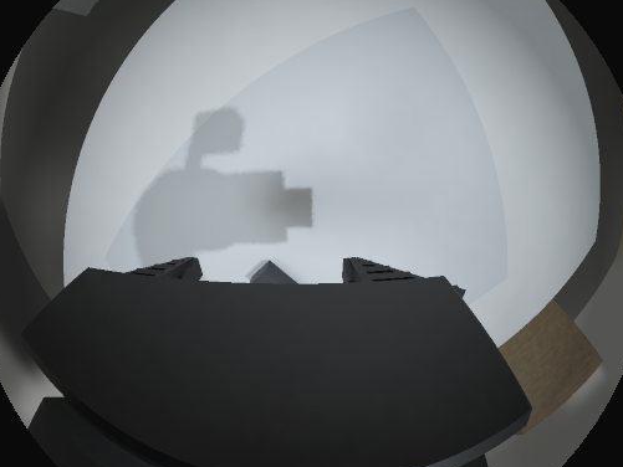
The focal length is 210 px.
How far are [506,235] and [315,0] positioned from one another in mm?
329

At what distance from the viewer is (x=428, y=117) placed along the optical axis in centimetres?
14.7

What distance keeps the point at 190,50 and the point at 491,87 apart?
29.6cm

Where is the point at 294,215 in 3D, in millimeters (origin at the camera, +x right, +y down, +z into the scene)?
(-15, -16, 188)

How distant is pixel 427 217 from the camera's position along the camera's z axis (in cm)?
18.5

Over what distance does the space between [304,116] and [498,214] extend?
0.233 m

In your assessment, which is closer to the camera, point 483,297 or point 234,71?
point 234,71

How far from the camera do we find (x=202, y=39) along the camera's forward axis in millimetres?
119

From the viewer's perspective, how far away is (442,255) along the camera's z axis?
0.661ft

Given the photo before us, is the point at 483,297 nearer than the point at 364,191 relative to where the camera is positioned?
No

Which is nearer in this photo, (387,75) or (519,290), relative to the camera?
(387,75)

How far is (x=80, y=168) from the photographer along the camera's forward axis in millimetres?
164

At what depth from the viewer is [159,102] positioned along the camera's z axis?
0.143m

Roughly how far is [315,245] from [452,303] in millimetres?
169

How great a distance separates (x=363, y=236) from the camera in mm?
195

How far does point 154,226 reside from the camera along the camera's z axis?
0.645ft

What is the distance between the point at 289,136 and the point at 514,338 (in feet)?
5.682

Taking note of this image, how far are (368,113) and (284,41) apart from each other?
0.096 meters

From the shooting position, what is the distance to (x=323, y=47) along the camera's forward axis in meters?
0.127

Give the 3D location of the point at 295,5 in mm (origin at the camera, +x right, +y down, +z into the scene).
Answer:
(-13, -198, 108)

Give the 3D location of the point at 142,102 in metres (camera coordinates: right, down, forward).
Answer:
(-0.174, -0.136, 0.141)
